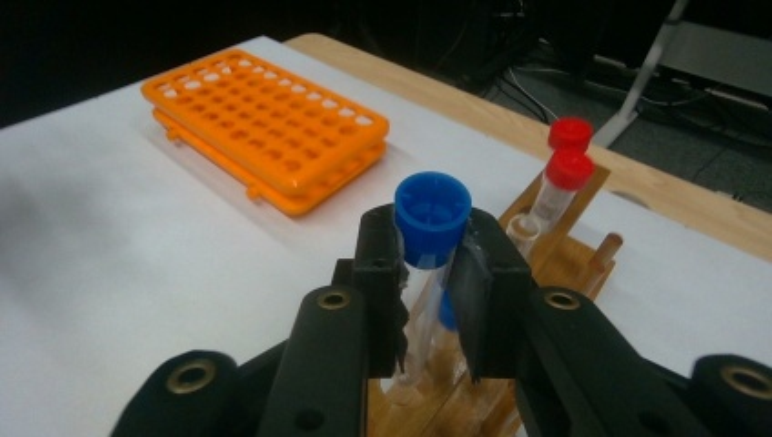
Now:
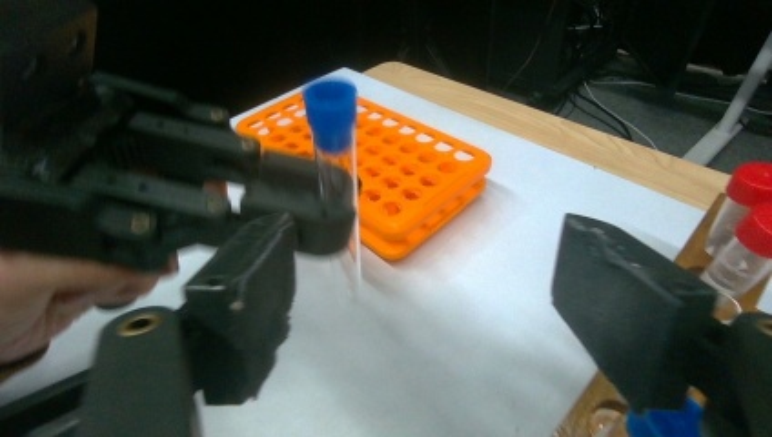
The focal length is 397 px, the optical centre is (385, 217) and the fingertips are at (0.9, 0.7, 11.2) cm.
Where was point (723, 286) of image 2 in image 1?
[542, 218]
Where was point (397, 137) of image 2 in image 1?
[304, 102]
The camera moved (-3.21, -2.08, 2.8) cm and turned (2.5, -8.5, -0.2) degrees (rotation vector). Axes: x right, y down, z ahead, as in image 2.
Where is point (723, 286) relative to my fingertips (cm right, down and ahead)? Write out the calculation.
Same point in image 1: (542, 218)
Lens distortion: small
Without the rotation = (542, 218) rotated by (-2.5, 8.5, 0.2) degrees = (615, 237)
Parallax in x = 615 - 723 = -108 px
Pixels from centre = 615 - 385 = 230 px
Depth = (focal length · move right - pixels from centre · move ahead) / parallax = (397 · (-3.21) - 230 · 2.8) / (-108) = (-1274.37 - 644) / (-108) = -1918.37 / (-108) = 17.8 cm
Right of the camera ≈ 15.4 cm
Down from the camera ≈ 3.1 cm
From the fingertips = (right, down, depth) - fingertips = (15.4, 3.1, 17.8) - (0.9, 0.7, 11.2) = (14.5, 2.4, 6.6) cm
Would closing now pinch that exact spot? no
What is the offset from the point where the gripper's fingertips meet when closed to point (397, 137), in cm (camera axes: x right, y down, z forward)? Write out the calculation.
Same point in image 1: (304, 102)
Lens distortion: small
Without the rotation = (304, 102) rotated by (-2.5, 8.5, 0.2) degrees = (365, 122)
Parallax in x = 365 - 397 = -32 px
Pixels from centre = 365 - 385 = -20 px
Depth = (focal length · move right - pixels from centre · move ahead) / parallax = (397 · (-3.21) - (-20) · 2.8) / (-32) = (-1274.37 - (-56)) / (-32) = -1218.37 / (-32) = 38.1 cm
Right of the camera = (x - centre x) · depth / focal length = (397 - 385) · 38.1 / 397 = 1.2 cm
Down from the camera = (y - centre y) · depth / focal length = (137 - 217) · 38.1 / 397 = -7.7 cm
From the fingertips = (right, down, depth) - fingertips = (1.2, -7.7, 38.1) - (0.9, 0.7, 11.2) = (0.3, -8.4, 26.9) cm
Would closing now pinch that exact spot? no
